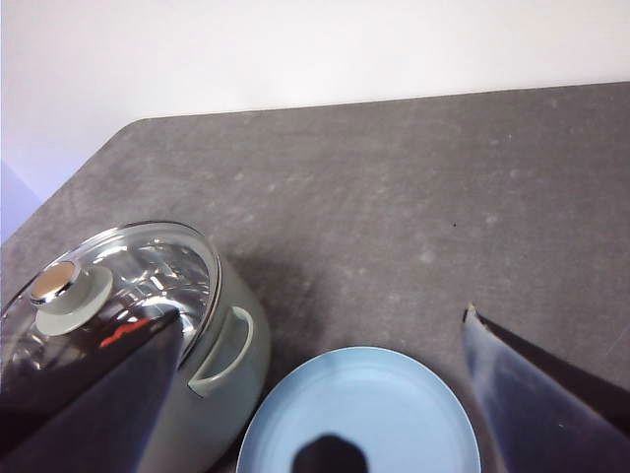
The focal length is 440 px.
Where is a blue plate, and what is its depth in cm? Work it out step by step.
Position in the image: (368, 396)
Endpoints: (259, 409), (463, 409)
Apparent size = 463 - 259 = 204 px
Physical size ≈ 18.0 cm
Depth = focal length · physical size / apparent size = 440 · 18.0 / 204 = 38.8 cm
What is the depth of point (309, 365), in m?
0.43
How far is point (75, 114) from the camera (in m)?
1.08
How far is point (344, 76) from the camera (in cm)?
76.3
